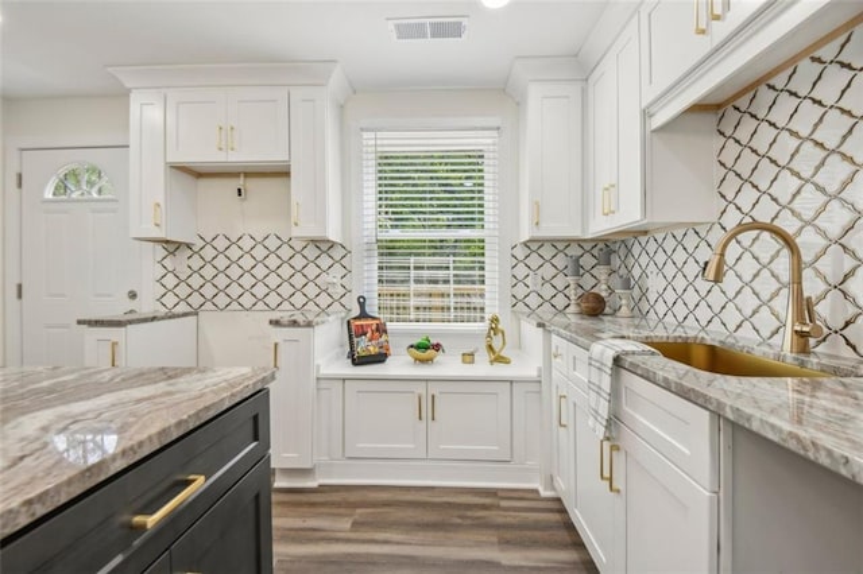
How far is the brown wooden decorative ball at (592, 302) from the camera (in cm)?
255.8
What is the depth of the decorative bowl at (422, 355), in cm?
264.5
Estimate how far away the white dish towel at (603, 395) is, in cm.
139.7
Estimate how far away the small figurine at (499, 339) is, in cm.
266.4
